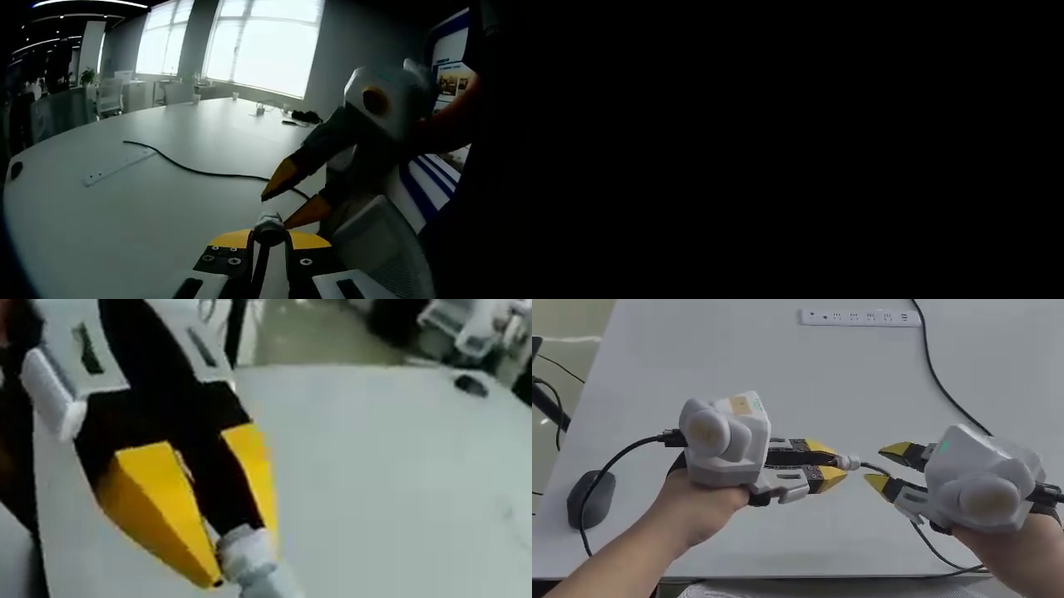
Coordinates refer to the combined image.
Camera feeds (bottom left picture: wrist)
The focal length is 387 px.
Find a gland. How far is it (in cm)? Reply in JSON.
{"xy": [263, 577], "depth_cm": 12.1}
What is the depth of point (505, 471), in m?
0.642
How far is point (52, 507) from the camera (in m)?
0.335
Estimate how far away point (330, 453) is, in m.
0.529
